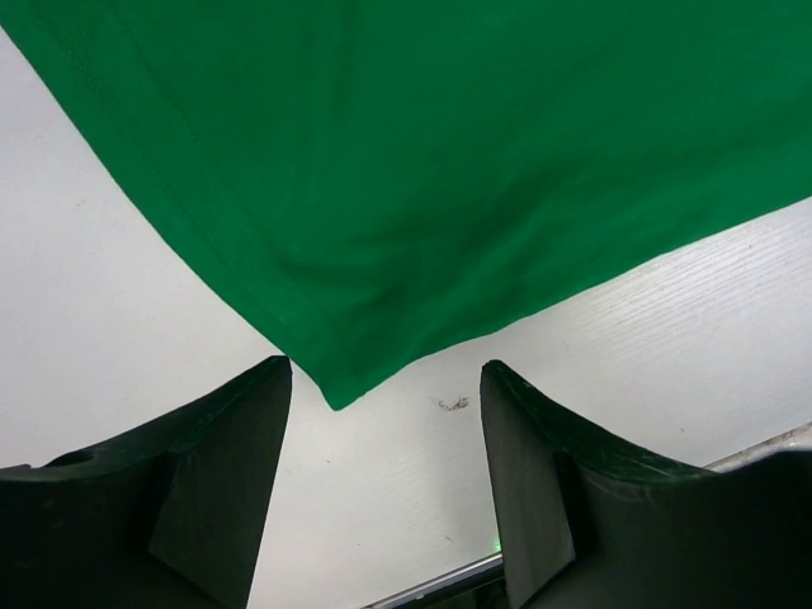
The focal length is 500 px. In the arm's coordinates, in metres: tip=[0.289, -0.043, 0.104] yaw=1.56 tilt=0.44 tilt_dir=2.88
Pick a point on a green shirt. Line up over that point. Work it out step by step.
Green shirt: pixel (419, 190)
Spot straight below the gripper: (368, 264)
Gap right in the picture ≈ 0.023 m
Gap up in the picture ≈ 0.033 m
Picture right, in the arm's axes = (cos(yaw), sin(yaw)) = (cos(1.56), sin(1.56)) = (0.011, 1.000)
Picture up, in the arm's axes = (-sin(yaw), cos(yaw)) = (-1.000, 0.011)
Move = gap right × picture right + gap up × picture up = 0.023 × (0.011, 1.000) + 0.033 × (-1.000, 0.011) = (-0.033, 0.023) m
New position = tip + move = (0.289, -0.043) + (-0.033, 0.023) = (0.256, -0.020) m
Distance to move = √((-0.033)² + 0.023²) = 0.040 m
Lined up before moving (within 0.02 m)? 0.040 ≥ 0.02, so no
